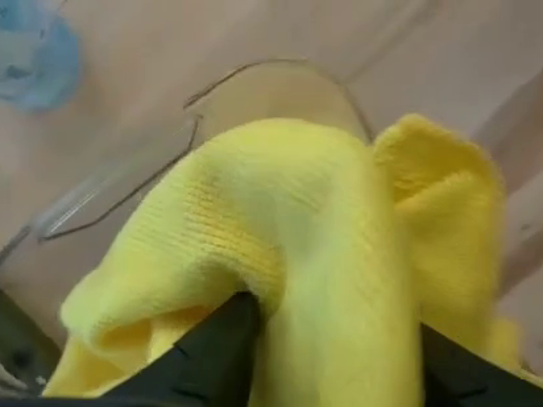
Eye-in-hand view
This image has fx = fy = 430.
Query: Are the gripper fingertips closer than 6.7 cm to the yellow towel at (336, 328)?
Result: yes
